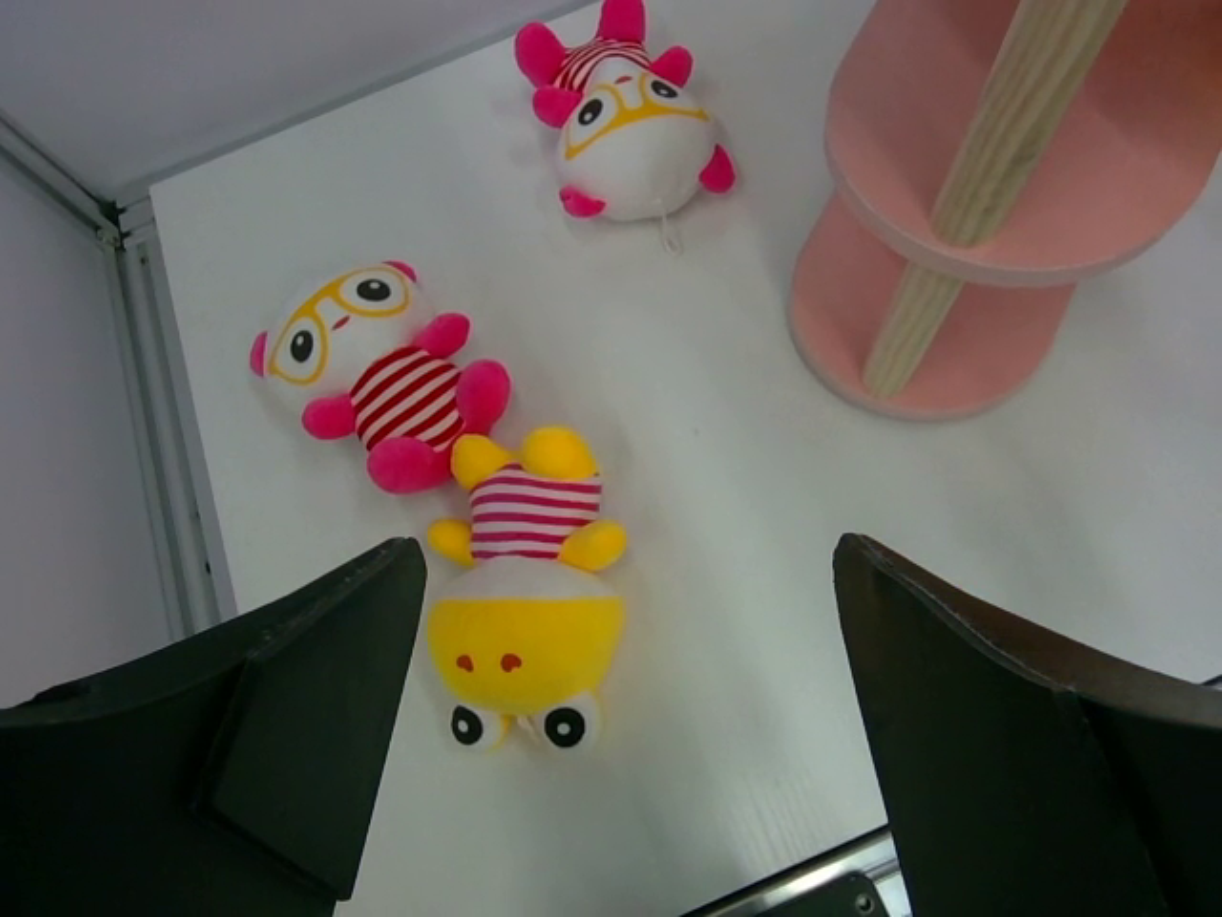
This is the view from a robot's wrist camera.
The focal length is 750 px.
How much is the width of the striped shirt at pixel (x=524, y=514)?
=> about 5.0 centimeters
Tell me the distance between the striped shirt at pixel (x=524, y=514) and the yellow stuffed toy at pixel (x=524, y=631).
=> about 7.5 centimeters
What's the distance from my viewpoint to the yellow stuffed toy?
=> about 41.2 centimeters
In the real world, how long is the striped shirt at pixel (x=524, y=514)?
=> about 7.9 centimeters
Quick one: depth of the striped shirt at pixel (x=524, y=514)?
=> about 45.4 centimeters
